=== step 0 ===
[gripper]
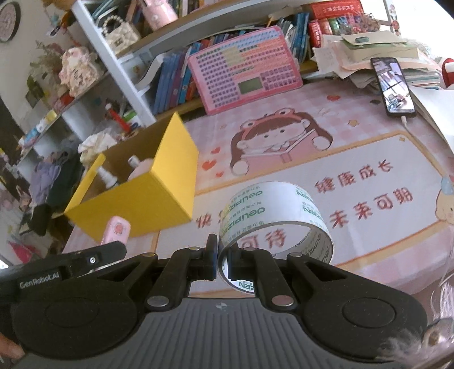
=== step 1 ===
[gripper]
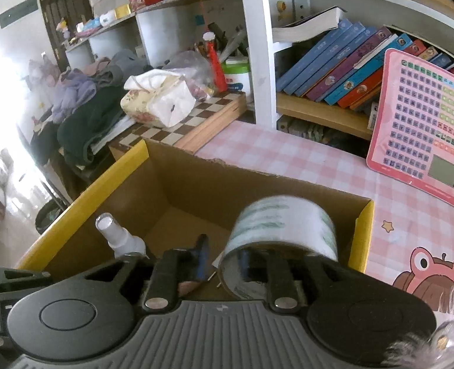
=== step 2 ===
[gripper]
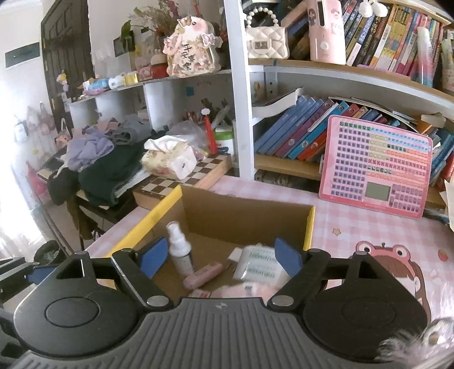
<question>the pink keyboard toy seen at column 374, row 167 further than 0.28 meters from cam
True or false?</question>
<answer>true</answer>
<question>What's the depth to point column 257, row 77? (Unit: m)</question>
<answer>roughly 0.613 meters</answer>
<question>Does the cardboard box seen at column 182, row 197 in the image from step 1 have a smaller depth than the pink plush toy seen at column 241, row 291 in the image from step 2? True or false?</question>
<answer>false</answer>
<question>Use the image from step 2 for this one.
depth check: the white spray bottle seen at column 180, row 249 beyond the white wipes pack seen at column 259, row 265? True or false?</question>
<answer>true</answer>
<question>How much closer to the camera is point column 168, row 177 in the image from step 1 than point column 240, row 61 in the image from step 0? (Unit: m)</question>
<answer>0.304 meters</answer>
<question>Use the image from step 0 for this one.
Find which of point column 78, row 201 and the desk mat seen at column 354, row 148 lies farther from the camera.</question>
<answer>point column 78, row 201</answer>
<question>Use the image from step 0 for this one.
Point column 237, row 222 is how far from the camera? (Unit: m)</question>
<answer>roughly 0.115 meters</answer>
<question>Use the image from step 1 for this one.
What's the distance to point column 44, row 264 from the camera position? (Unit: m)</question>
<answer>roughly 0.145 meters</answer>
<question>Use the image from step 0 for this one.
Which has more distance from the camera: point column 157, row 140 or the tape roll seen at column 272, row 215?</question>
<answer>point column 157, row 140</answer>
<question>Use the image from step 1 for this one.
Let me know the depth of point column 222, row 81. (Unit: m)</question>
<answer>roughly 0.457 meters</answer>
